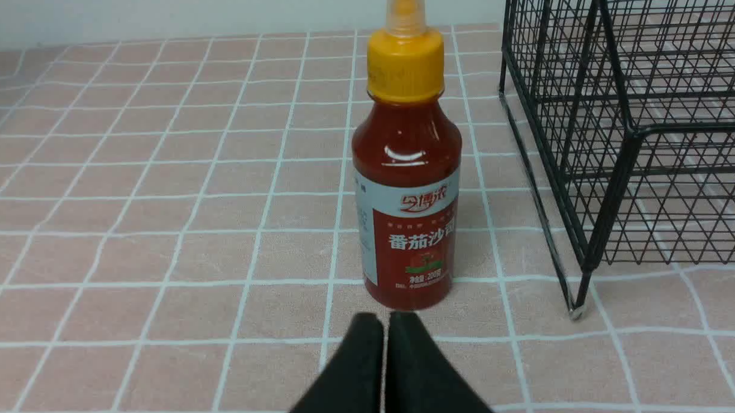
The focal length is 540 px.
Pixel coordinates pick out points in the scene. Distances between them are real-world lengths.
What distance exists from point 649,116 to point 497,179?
0.14m

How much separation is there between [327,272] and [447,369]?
0.23 m

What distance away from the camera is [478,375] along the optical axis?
0.844 ft

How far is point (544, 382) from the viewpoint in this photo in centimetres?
25.3

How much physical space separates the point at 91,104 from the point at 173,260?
0.22m

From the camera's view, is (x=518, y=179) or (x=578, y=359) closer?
(x=578, y=359)

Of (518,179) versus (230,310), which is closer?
(230,310)

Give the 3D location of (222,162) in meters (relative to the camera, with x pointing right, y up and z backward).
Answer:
(-0.106, 0.032, -0.398)

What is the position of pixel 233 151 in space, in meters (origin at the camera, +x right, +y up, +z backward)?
(-0.100, 0.041, -0.408)

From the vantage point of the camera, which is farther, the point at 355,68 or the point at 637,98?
the point at 355,68

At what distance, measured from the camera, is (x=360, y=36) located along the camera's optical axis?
21.51 inches

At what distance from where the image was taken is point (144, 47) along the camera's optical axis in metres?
0.55

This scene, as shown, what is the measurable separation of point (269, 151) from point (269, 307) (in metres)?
0.15

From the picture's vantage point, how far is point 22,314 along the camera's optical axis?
0.30 meters

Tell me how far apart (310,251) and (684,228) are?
21.7 centimetres

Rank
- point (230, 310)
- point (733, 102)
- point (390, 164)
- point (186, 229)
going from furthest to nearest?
point (733, 102), point (186, 229), point (230, 310), point (390, 164)

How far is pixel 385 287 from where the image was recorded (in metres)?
0.28

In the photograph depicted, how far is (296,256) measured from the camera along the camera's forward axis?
32.3 cm

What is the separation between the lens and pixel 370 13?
0.55m

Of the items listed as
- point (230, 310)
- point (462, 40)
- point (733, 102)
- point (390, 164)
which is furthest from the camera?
point (462, 40)

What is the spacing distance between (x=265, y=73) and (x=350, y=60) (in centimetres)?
7.9

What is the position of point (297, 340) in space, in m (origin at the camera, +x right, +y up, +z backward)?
(-0.036, -0.069, -0.278)

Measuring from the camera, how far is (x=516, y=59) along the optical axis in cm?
40.7
